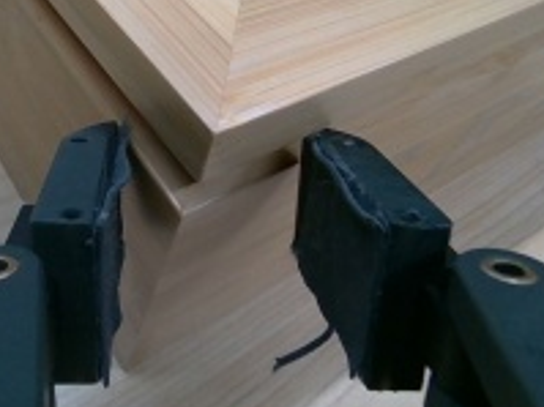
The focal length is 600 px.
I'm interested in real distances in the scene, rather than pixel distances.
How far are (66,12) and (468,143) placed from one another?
0.14 meters

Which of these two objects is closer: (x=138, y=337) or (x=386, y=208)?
(x=386, y=208)

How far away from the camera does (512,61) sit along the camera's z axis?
150mm

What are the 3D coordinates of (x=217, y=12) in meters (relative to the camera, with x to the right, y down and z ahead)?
(-0.009, -0.030, 0.092)

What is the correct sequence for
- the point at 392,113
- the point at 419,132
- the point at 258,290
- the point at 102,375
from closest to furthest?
the point at 102,375 → the point at 392,113 → the point at 419,132 → the point at 258,290

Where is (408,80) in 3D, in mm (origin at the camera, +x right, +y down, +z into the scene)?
(23, -21, 107)

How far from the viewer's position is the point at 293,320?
0.18 meters

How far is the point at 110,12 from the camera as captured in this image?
8.6cm

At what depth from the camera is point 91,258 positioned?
7.0 centimetres

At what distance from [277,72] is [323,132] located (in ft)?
0.04

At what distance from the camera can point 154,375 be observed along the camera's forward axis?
154mm

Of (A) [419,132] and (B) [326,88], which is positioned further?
(A) [419,132]

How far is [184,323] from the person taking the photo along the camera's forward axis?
0.478 ft

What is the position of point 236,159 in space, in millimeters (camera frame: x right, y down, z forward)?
(-5, -6, 88)

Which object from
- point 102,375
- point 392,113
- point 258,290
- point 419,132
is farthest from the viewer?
point 258,290

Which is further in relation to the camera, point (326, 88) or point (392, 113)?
point (392, 113)

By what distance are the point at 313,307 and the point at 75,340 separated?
0.374 feet

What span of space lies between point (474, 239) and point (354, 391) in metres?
0.08

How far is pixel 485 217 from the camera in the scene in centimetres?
22.7

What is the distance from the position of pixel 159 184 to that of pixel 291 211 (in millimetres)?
40

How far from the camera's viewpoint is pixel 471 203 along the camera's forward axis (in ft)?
0.75

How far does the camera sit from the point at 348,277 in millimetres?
84

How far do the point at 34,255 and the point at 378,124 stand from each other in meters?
0.07
